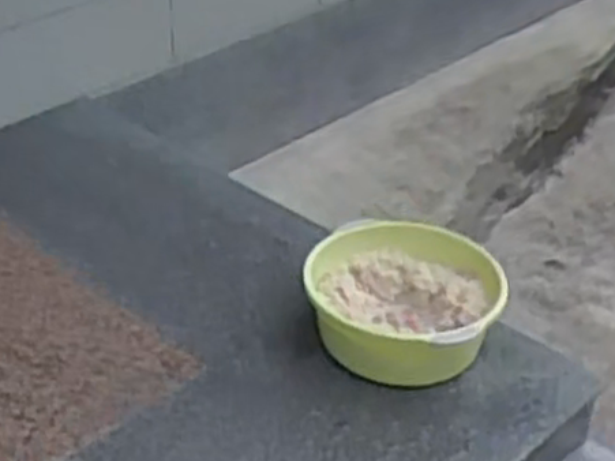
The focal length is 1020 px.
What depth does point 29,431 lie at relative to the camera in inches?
61.45

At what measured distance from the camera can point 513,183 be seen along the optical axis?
9.552 feet

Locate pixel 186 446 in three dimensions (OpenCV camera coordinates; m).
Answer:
(-0.187, 0.330, 1.555)

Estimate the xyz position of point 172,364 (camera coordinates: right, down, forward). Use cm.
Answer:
(-23.2, 22.8, 172.4)

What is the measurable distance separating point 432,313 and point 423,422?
0.641ft

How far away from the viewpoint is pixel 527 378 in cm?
172.1

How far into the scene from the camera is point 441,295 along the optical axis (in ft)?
5.76

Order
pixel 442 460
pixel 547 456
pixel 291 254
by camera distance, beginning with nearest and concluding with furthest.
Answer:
pixel 442 460
pixel 547 456
pixel 291 254

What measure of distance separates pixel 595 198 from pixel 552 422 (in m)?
1.31

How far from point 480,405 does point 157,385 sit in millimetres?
523

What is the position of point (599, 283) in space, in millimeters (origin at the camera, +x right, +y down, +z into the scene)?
(693, 124, 2566)

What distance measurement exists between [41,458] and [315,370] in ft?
1.59

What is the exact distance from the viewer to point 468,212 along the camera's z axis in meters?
2.81

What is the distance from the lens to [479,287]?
174.2 centimetres

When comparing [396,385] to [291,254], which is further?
[291,254]

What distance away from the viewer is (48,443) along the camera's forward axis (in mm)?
1542

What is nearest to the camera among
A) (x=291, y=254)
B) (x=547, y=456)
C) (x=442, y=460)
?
(x=442, y=460)

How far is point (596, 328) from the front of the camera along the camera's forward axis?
8.053ft

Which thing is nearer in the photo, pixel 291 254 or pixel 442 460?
pixel 442 460

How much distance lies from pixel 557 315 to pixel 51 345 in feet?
4.15

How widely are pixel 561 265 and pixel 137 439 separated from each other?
1.41 metres

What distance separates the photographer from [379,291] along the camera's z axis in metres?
1.77
